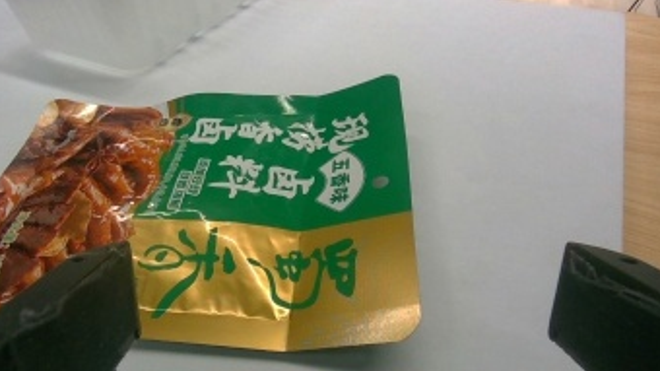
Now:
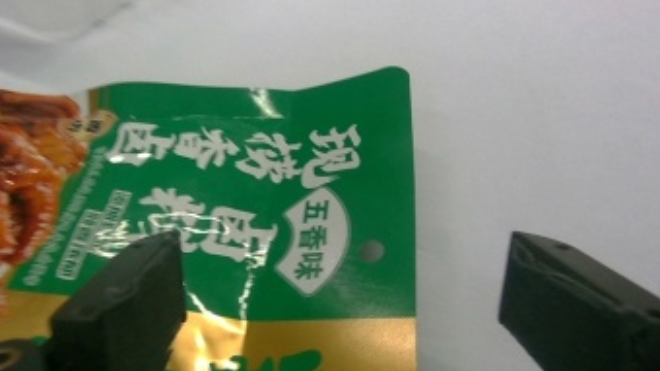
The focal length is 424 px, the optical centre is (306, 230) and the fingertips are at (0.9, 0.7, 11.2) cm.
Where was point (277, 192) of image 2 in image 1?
[311, 157]
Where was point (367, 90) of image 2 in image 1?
[370, 91]
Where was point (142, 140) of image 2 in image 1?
[214, 129]
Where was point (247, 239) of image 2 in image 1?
[294, 186]
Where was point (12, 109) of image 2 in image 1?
[111, 117]
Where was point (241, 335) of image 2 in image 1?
[297, 239]
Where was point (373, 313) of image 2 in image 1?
[385, 213]
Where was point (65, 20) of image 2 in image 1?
[137, 62]
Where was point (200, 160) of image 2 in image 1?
[257, 139]
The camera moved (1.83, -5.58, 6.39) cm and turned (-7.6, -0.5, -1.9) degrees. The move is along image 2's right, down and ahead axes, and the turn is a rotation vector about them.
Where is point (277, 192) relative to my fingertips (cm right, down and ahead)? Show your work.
Same point in image 1: (311, 157)
Lens distortion: small
Corrected for the turn = (311, 157) rotated by (7.6, 0.5, 1.9) degrees = (318, 98)
Shift in y = 98 − 192 = -94 px
Pixels from centre = 98 − 230 = -132 px
Depth = (focal length × move down − pixels from centre × move ahead) ÷ shift = (424 × (-5.58) − (-132) × 6.39) ÷ (-94) = (-2365.92 − (-843.48)) ÷ (-94) = -1522.44 ÷ (-94) = 16.2 cm
Right of the camera = (x − centre x) × depth ÷ focal length = (277 − 306) × 16.2 ÷ 424 = -1.1 cm
Down from the camera = (y − centre y) × depth ÷ focal length = (192 − 230) × 16.2 ÷ 424 = -1.5 cm
From the fingertips = (right, down, depth) − fingertips = (-1.1, -1.5, 16.2) − (0.9, 0.7, 11.2) = (-2.0, -2.2, 5.0) cm
If I closed now, would that point be between the fingertips? no
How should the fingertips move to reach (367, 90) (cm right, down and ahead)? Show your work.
Same point in image 1: (370, 91)
Lens distortion: small
Corrected for the turn = (370, 91) rotated by (7.6, 0.5, 1.9) degrees = (383, 28)
Shift in y = 28 − 90 = -62 px
Pixels from centre = 28 − 230 = -202 px
Depth = (focal length × move down − pixels from centre × move ahead) ÷ shift = (424 × (-5.58) − (-202) × 6.39) ÷ (-62) = (-2365.92 − (-1290.78)) ÷ (-62) = -1075.14 ÷ (-62) = 17.3 cm
Right of the camera = (x − centre x) × depth ÷ focal length = (367 − 306) × 17.3 ÷ 424 = 2.5 cm
Down from the camera = (y − centre y) × depth ÷ focal length = (90 − 230) × 17.3 ÷ 424 = -5.7 cm
From the fingertips = (right, down, depth) − fingertips = (2.5, -5.7, 17.3) − (0.9, 0.7, 11.2) = (1.6, -6.4, 6.1) cm
If I closed now, would that point be between the fingertips? no
